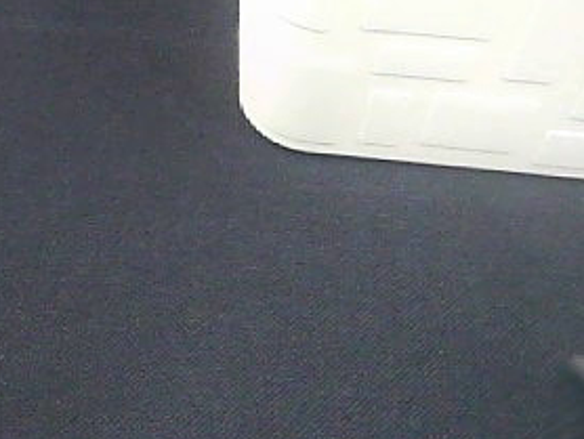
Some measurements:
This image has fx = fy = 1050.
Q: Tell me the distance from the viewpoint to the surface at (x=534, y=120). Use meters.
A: Around 0.424 m.
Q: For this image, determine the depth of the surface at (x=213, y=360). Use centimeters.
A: Around 39.1 cm.
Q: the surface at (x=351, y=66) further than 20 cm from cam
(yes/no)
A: Yes.
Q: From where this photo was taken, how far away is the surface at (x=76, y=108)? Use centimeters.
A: Around 45.3 cm.
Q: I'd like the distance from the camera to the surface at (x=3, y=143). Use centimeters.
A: Around 43.8 cm.
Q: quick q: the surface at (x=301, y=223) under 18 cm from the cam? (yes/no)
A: No.
